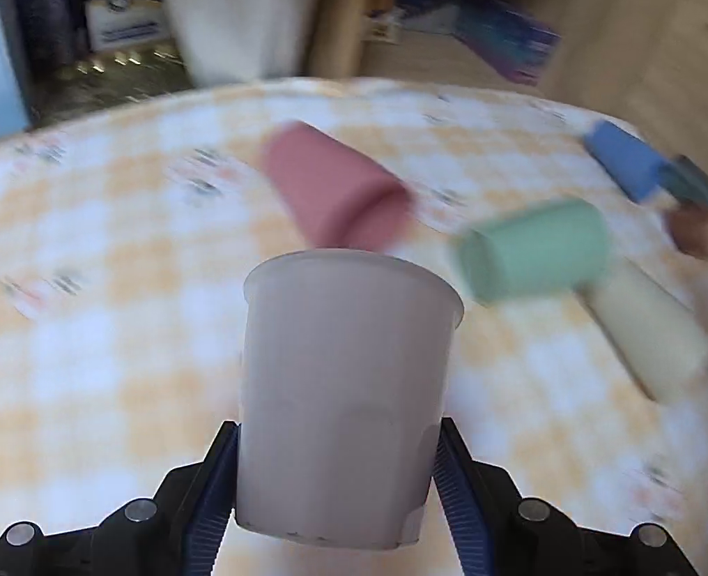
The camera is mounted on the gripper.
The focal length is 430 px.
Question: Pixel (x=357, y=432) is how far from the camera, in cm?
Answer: The distance from the camera to pixel (x=357, y=432) is 8.5cm.

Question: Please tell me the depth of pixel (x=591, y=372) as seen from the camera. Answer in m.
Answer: The depth of pixel (x=591, y=372) is 0.285m.

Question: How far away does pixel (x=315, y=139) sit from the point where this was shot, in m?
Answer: The range from the camera to pixel (x=315, y=139) is 0.281m.

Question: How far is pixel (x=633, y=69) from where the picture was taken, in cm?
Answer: The camera is separated from pixel (x=633, y=69) by 54.1cm.

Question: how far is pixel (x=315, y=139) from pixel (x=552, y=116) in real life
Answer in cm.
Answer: The distance separating pixel (x=552, y=116) and pixel (x=315, y=139) is roughly 43.3cm.

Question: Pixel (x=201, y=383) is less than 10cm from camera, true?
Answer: no

